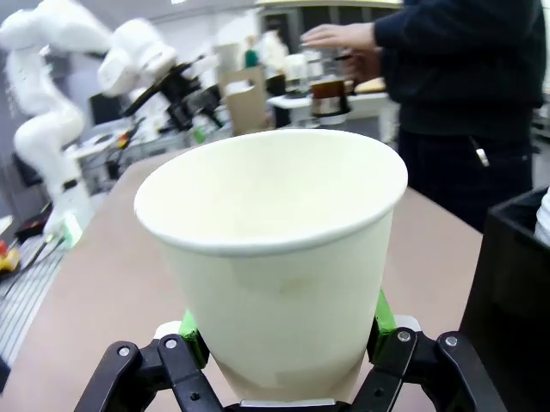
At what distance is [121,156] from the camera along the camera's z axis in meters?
2.125

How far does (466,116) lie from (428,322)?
37.2 cm

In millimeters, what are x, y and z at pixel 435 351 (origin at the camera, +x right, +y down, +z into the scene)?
(53, 47, 86)

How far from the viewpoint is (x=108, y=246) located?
47.4cm

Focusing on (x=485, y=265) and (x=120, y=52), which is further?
(x=120, y=52)

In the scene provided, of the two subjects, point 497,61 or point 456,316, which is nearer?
point 456,316

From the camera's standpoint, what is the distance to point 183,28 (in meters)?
5.480

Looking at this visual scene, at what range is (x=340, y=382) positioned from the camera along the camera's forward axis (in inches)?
4.01

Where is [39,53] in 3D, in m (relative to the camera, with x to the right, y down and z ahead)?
(-0.700, -0.459, 0.663)

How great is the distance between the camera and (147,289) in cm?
35.3

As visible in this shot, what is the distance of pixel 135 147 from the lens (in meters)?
2.127

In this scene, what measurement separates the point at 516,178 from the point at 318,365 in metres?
0.539

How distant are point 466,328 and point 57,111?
101.5 centimetres

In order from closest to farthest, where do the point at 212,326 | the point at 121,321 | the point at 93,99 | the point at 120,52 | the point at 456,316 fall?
the point at 212,326 → the point at 456,316 → the point at 121,321 → the point at 120,52 → the point at 93,99

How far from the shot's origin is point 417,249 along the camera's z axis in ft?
1.129

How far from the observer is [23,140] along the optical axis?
62.6 centimetres

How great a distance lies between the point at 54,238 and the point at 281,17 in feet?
21.624

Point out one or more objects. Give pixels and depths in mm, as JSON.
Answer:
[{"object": "matt white paper cup", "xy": [275, 249], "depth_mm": 61}]
